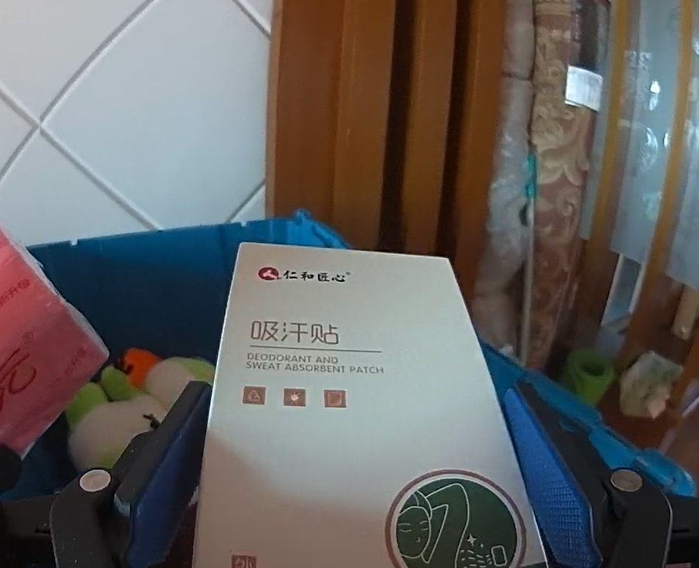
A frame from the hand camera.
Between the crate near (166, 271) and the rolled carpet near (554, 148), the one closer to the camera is the crate.
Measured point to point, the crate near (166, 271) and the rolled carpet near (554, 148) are 86.0cm apart.
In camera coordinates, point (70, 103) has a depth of 62.1cm.
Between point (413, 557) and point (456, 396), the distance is 4.6cm.
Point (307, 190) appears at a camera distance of 78.7cm.
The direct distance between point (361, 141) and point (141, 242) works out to 42.1cm.
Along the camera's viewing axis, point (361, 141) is 75.9cm out.
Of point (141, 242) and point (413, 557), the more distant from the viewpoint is point (141, 242).
